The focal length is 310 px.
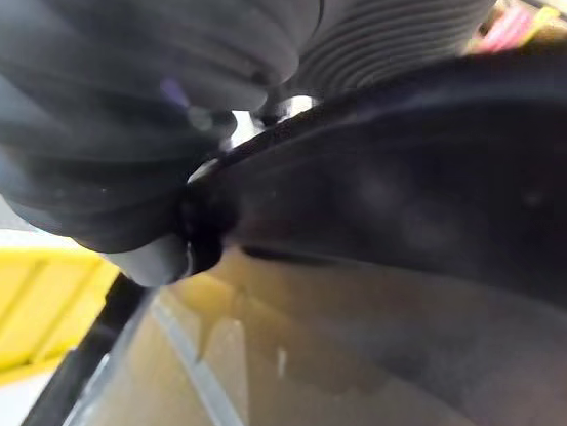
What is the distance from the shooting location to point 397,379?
88 millimetres

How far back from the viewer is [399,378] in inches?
3.45

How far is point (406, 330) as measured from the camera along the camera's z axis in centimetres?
8.5

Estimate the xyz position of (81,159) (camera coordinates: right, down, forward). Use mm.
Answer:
(-38, -10, 58)

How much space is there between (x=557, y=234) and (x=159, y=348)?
11.2cm

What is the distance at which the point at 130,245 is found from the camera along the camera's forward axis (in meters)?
0.08

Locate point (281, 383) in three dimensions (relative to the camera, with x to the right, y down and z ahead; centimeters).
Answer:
(-0.1, 5.5, 10.0)

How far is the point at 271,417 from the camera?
0.10m

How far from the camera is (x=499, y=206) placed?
2.64 inches

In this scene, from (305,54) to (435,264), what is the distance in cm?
5.9

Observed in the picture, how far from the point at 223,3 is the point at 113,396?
0.14 metres

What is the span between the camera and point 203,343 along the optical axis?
0.304ft

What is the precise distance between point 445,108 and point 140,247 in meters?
0.08

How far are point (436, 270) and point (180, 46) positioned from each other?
76mm

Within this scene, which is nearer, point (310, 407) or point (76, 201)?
point (76, 201)

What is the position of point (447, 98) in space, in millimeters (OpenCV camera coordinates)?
(32, -23, 61)

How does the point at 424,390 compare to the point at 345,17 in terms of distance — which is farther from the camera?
the point at 424,390

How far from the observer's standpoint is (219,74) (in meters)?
0.06

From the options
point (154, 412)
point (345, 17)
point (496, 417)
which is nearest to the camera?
point (345, 17)

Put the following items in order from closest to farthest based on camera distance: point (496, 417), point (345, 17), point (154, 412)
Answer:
point (345, 17) → point (496, 417) → point (154, 412)

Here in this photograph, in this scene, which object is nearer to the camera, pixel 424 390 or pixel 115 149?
pixel 115 149

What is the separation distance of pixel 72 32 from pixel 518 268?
89 mm

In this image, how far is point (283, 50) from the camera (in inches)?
2.60
